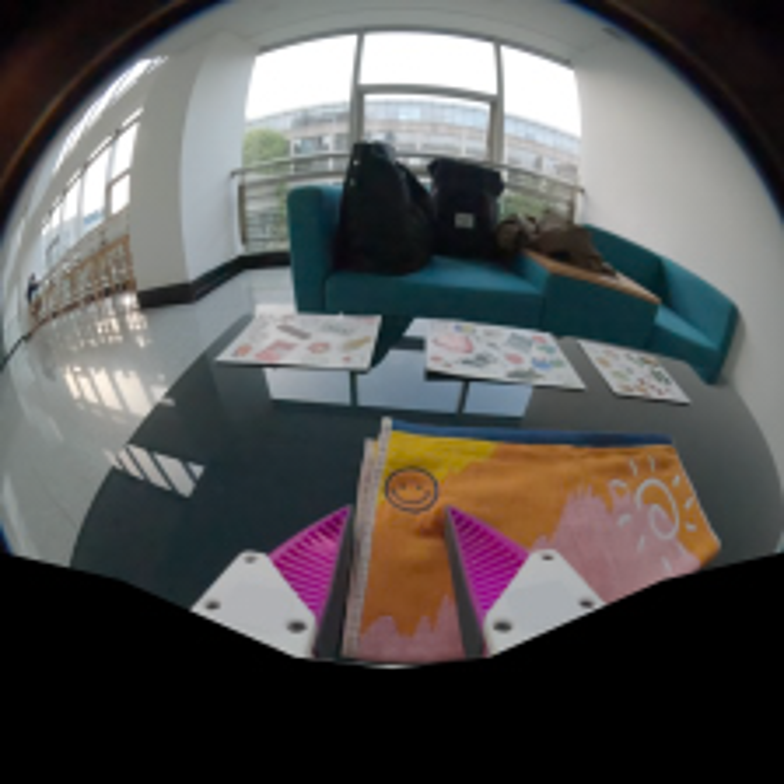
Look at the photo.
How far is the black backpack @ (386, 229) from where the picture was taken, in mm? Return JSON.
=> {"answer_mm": 702}
